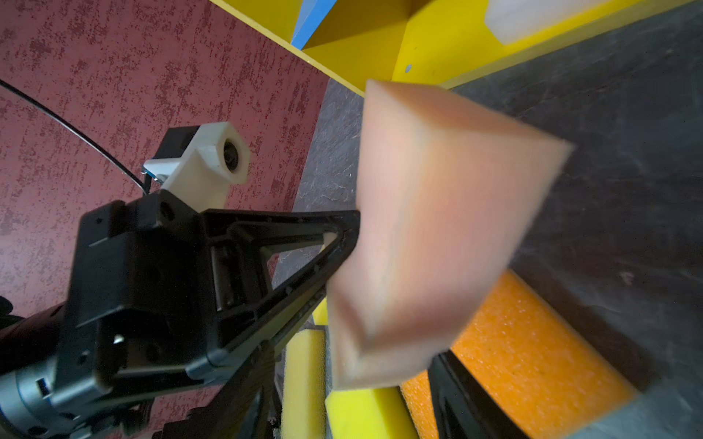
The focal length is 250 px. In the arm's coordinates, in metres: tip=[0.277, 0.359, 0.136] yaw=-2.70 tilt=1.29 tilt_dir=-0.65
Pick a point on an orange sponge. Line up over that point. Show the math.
Orange sponge: at (547, 378)
Going straight down, the gripper lands at: (345, 354)
Gap right in the image: about 0.023 m
Gap up in the image: about -0.009 m
Image right, in the arm's axes = (cos(yaw), sin(yaw)) = (cos(-2.70), sin(-2.70)) = (-0.904, -0.427)
Image up, in the arm's axes = (-sin(yaw), cos(yaw)) = (0.427, -0.904)
Move = gap right * image right + gap up * image up = 0.023 * (-0.904, -0.427) + (-0.009) * (0.427, -0.904) = (-0.025, -0.002) m
Target = tip + move = (0.277, 0.359) + (-0.025, -0.002) = (0.252, 0.357) m
Distance to move = sqrt((-0.025)^2 + (-0.002)^2) = 0.025 m
Lined up before the move (within 0.02 m)? 0.025 >= 0.02, so no
